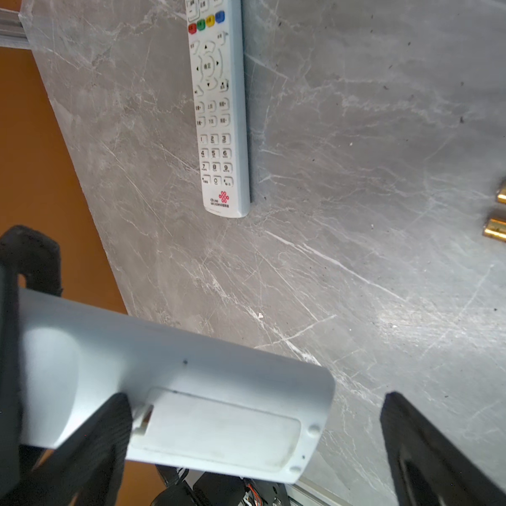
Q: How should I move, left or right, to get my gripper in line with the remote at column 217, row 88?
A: left
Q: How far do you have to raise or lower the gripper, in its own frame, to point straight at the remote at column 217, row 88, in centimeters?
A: 9.0 centimeters up
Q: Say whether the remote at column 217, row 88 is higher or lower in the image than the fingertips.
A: higher
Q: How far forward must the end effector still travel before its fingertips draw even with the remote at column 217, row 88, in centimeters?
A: 18.4 centimeters
